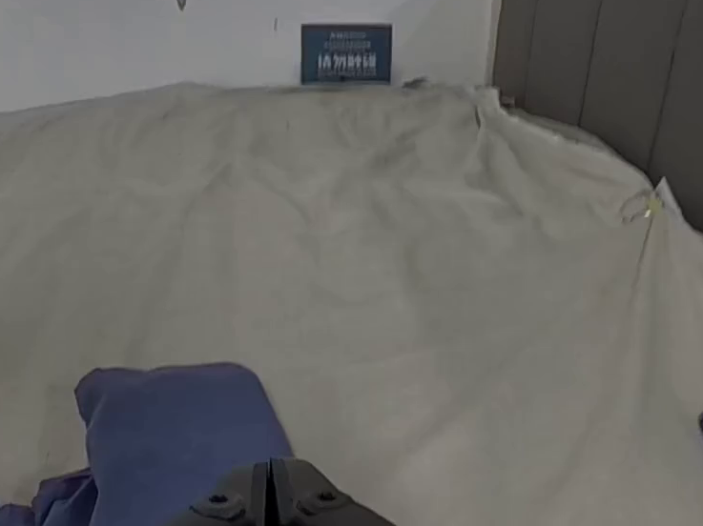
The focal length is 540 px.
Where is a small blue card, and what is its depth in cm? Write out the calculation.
Pixel: (338, 54)
Endpoints: (301, 53), (391, 53)
Size in the image = 391 - 301 = 90 px
Actual size ≈ 17.6 cm
Distance = focal length · actual size / size in the image = 540 · 17.6 / 90 = 105.6 cm
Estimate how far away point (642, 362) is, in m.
0.318
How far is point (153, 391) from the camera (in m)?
0.290
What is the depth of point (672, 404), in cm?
28.8
